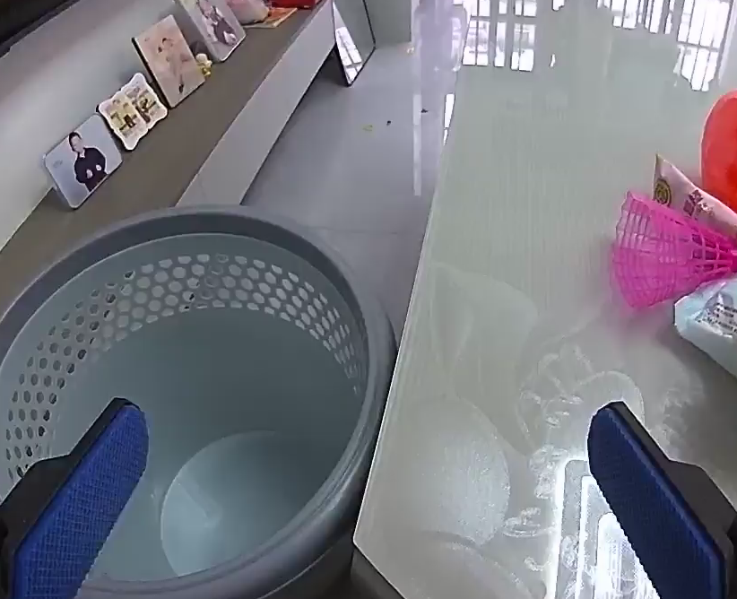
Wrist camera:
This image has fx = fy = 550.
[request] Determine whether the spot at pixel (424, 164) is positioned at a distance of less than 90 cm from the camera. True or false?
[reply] False.
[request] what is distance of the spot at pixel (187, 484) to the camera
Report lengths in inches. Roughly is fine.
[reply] The camera is 18 in from the spot at pixel (187, 484).
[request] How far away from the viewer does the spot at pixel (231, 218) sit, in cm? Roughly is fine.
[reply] Somewhere near 36 cm.
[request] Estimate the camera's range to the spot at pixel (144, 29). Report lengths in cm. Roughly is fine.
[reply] I'd say 116 cm.
